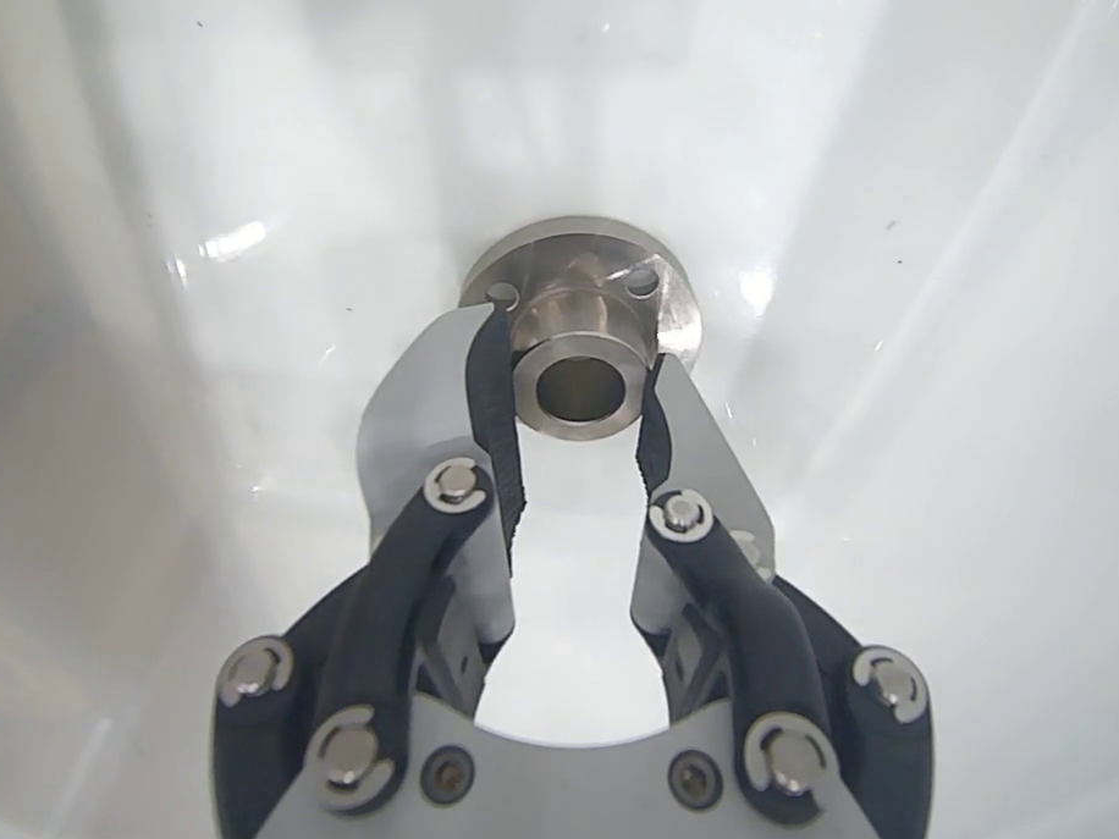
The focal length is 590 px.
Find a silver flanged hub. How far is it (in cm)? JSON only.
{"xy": [593, 296], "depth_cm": 12.0}
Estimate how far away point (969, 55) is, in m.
0.10
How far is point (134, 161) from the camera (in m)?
0.11
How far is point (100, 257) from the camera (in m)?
0.12
